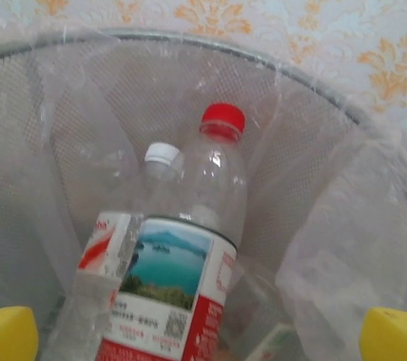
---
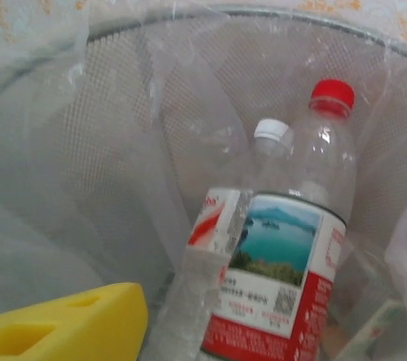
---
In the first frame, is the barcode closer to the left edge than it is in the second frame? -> Yes
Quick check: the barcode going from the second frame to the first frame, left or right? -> Left
